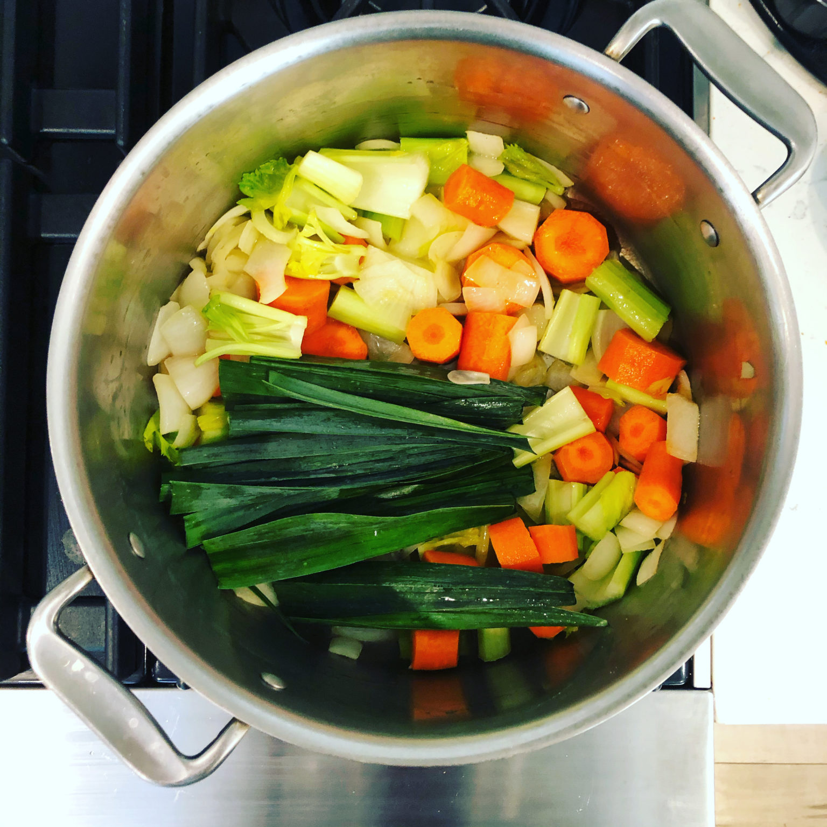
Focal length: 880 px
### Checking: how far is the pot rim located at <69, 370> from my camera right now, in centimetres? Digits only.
34.5

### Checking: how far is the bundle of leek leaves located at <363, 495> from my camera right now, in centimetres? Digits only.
42.1

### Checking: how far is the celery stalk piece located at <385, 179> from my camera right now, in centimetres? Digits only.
40.9

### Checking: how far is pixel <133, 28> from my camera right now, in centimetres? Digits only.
40.8

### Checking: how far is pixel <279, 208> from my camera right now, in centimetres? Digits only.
40.6

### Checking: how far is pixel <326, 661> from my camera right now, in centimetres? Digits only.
41.7

